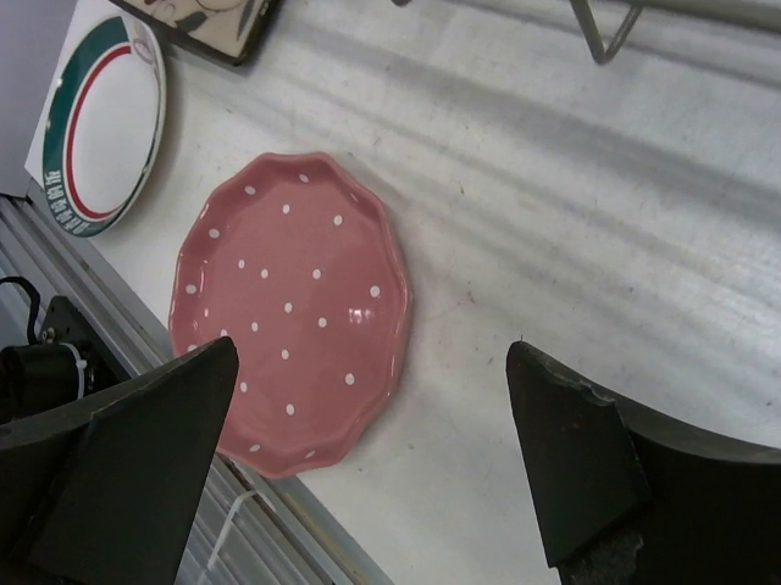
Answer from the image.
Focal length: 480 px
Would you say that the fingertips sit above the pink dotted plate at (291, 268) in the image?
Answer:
No.
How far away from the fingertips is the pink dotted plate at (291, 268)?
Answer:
About 6.5 inches.
